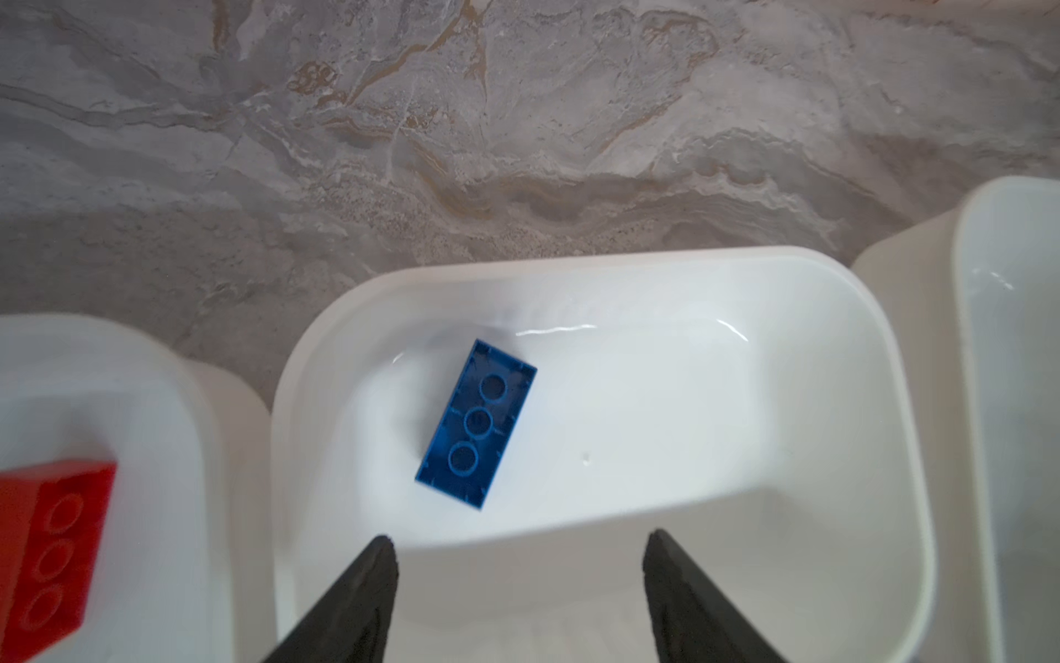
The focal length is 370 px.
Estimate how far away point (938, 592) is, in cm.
16.8
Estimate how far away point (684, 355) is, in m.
0.21
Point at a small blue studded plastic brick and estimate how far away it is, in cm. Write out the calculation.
Location: (461, 459)
Edges: (445, 409), (509, 437)
Size in the image = sqrt((509 - 445)^2 + (437 - 409)^2) = 70 px
Actual size: about 3.1 cm
Depth = focal length * actual size / size in the image = 370 * 3.1 / 70 = 16.4 cm
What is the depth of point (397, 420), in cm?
17.9
